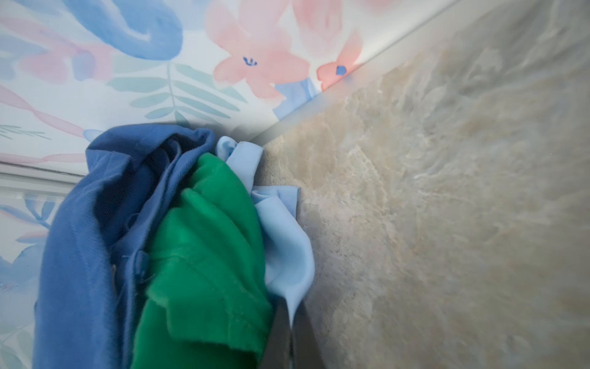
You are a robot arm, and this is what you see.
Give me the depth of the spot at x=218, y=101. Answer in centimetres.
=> 18.7 centimeters.
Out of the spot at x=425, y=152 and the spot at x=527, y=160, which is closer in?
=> The spot at x=527, y=160.
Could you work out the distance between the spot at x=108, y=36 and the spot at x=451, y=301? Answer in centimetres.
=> 23.2 centimeters.
